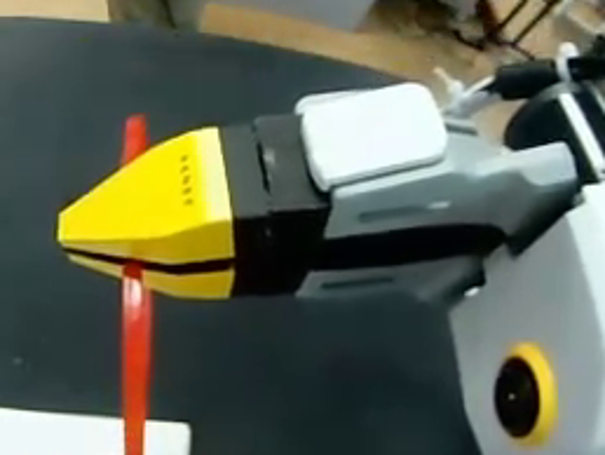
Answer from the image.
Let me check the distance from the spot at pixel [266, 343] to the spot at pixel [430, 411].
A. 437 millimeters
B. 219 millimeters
B.

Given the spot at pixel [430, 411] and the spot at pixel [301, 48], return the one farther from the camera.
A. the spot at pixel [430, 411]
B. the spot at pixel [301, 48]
B.

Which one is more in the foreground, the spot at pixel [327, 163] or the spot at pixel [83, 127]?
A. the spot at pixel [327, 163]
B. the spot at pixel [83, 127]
A.

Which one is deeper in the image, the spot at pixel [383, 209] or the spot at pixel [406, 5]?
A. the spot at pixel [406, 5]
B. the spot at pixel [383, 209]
A.

